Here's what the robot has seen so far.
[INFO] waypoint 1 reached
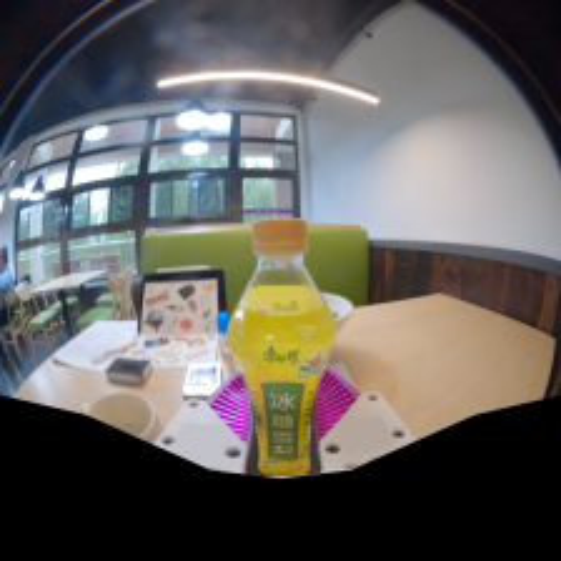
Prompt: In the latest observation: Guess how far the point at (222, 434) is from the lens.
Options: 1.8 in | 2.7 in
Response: 2.7 in

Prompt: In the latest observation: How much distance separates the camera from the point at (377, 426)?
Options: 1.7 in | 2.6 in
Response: 2.6 in

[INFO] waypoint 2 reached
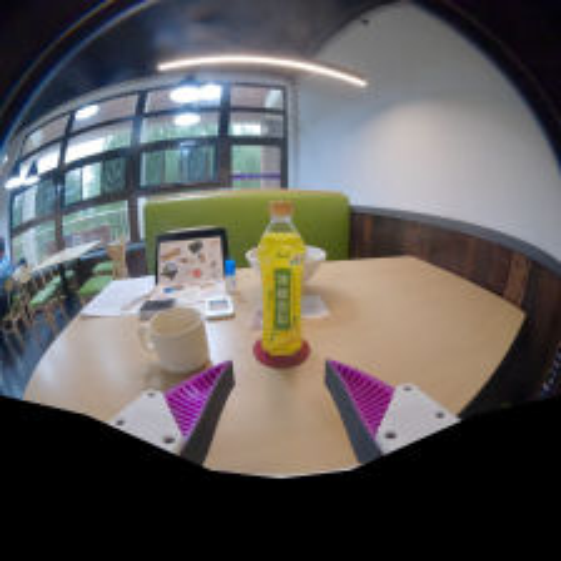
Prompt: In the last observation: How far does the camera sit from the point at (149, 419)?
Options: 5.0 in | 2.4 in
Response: 2.4 in

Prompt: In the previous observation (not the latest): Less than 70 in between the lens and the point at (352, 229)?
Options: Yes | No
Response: Yes

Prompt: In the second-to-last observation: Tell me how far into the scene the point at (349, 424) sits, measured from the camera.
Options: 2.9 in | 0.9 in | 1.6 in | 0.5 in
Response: 2.9 in

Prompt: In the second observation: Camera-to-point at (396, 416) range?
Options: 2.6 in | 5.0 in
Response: 2.6 in

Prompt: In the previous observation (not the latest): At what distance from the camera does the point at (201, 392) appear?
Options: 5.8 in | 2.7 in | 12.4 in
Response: 12.4 in

